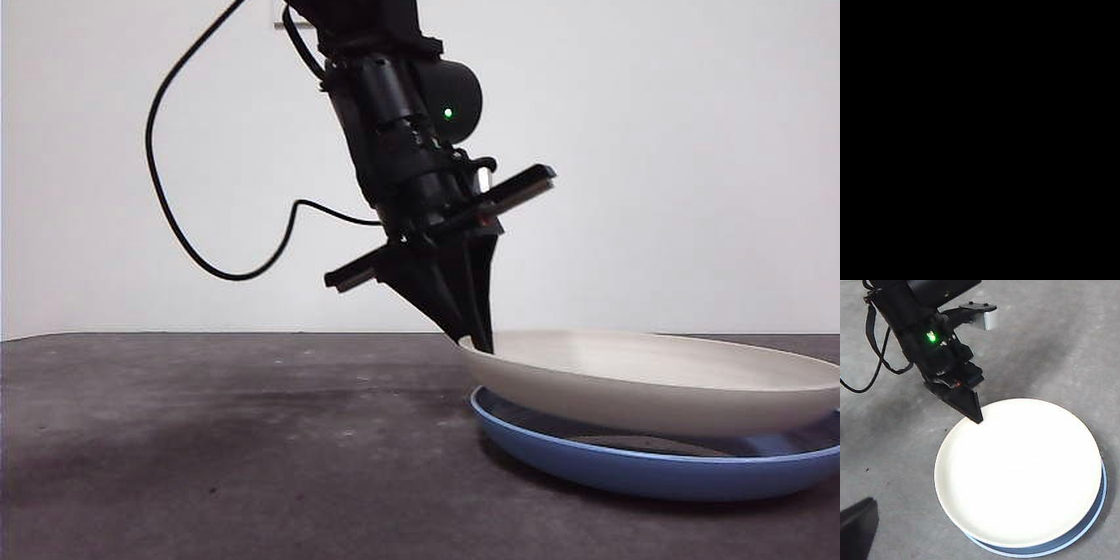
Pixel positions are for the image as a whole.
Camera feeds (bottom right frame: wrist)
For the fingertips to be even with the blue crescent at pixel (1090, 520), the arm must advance 265 mm.
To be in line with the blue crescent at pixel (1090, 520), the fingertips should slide 85 mm right.
